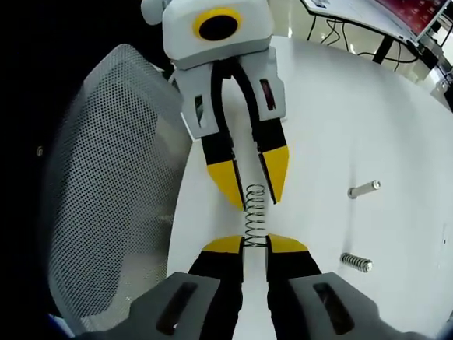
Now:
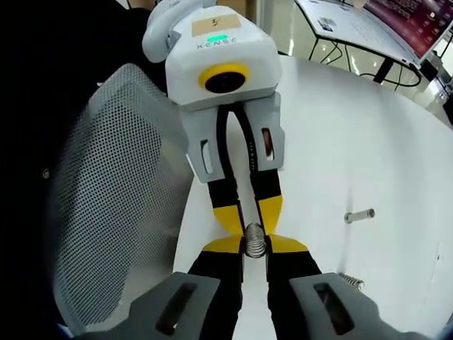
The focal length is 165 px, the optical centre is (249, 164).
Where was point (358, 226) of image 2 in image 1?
[362, 200]
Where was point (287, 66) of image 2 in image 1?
[284, 46]
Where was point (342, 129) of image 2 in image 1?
[342, 104]
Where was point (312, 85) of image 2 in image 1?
[309, 62]
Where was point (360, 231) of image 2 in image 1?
[365, 206]
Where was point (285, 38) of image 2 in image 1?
[283, 26]
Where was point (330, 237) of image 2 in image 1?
[334, 214]
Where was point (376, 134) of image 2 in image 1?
[376, 111]
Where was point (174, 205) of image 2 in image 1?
[172, 185]
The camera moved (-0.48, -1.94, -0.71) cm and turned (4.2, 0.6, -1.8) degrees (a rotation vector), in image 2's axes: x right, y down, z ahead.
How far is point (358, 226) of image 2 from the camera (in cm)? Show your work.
Same point in image 1: (362, 200)
Lens distortion: too large to triangulate
Depth ≈ 19.7 cm
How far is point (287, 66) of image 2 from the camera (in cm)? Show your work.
Same point in image 1: (284, 46)
Lens distortion: too large to triangulate
Depth ≈ 33.8 cm
